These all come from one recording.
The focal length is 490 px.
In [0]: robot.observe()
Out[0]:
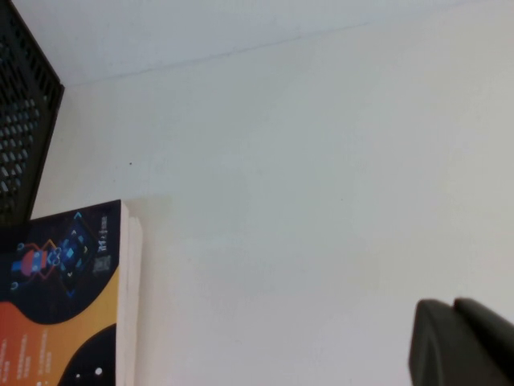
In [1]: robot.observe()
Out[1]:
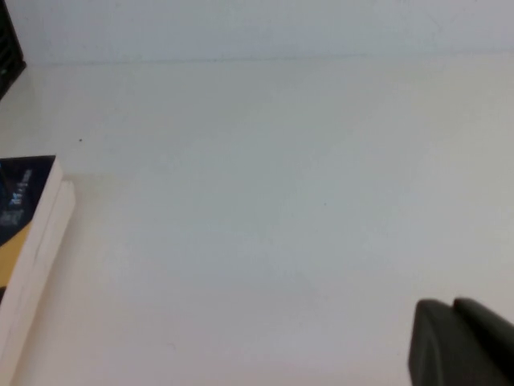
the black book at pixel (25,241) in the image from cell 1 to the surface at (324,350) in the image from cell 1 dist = 18 cm
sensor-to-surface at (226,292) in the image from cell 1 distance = 31 cm
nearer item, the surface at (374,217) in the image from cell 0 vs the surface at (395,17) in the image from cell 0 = the surface at (374,217) in the image from cell 0
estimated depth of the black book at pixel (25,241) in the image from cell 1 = 29 cm
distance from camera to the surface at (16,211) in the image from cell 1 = 30 cm
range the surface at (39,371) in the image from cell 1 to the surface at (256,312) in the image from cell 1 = 13 cm
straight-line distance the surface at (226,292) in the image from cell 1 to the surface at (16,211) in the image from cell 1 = 14 cm
